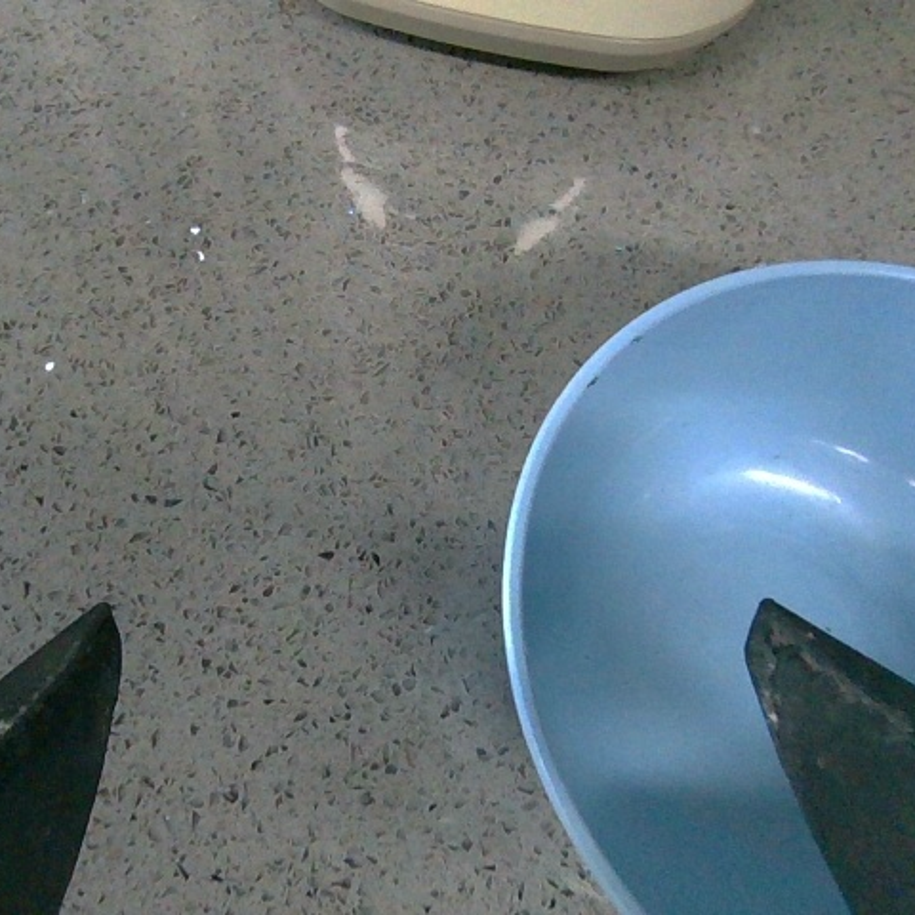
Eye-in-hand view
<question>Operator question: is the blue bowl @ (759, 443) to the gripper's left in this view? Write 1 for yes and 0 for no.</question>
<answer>0</answer>
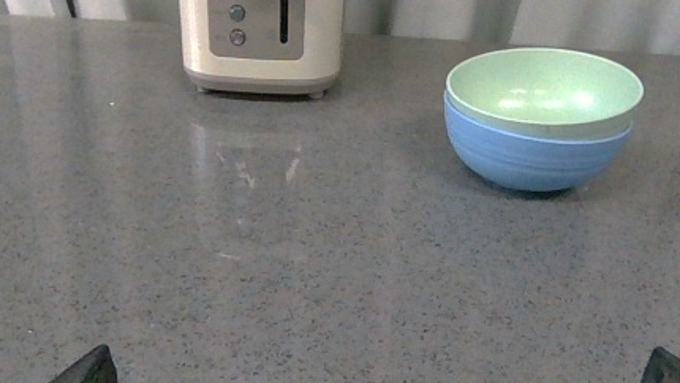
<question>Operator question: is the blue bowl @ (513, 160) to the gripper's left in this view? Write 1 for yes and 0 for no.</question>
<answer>0</answer>
